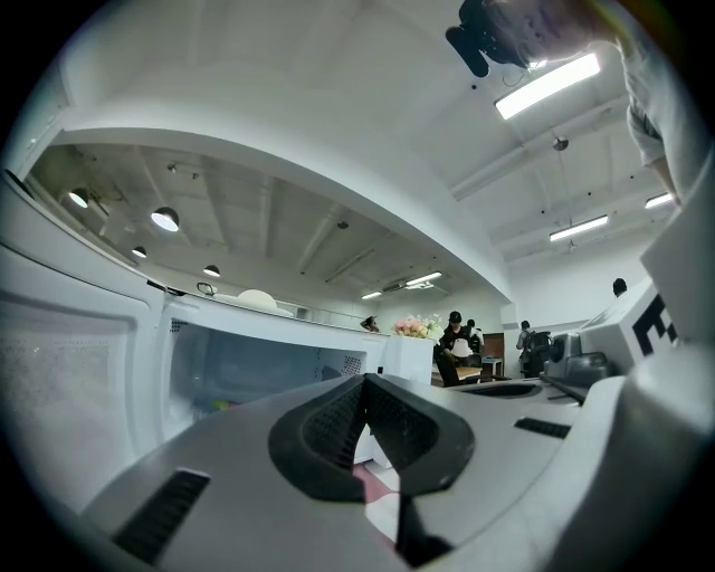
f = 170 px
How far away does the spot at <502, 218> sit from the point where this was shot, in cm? roughly 257.9 centimeters
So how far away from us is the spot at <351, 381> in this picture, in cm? roughly 10.1 centimeters
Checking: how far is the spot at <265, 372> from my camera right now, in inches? roughly 15.1 inches
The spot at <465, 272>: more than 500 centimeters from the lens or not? nope
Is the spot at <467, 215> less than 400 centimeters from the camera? yep
